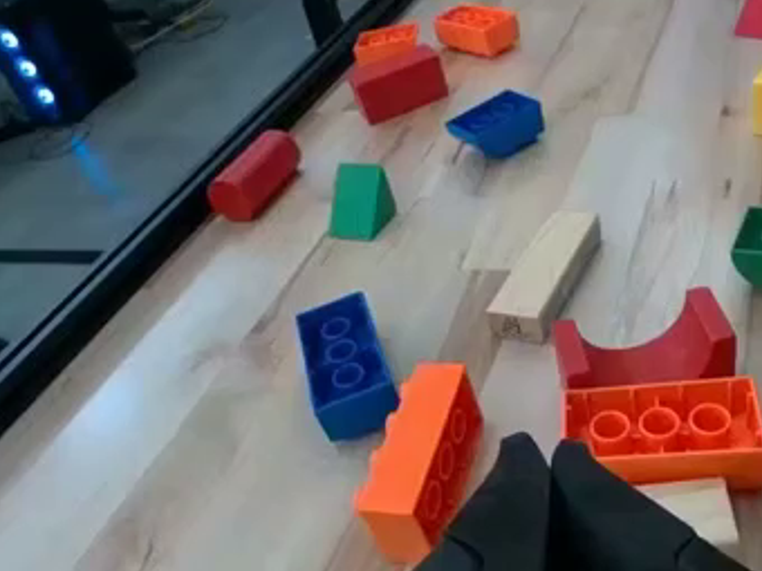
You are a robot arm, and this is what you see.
**Question:** Which way in the image would the red arched block located at column 686, row 354 need to slide to cover the orange block located at column 409, row 495, right or left?
1. left
2. right
**Answer:** 1.

**Question:** Measuring horizontal pixel position from the image's left edge, is the red arched block located at column 686, row 354 nearer to that edge than the orange block located at column 409, row 495?
1. no
2. yes
**Answer:** 1.

**Question:** With y measured downward from the top of the image, whose center has the lower y number, the red arched block located at column 686, row 354 or the orange block located at column 409, row 495?
1. the red arched block
2. the orange block
**Answer:** 1.

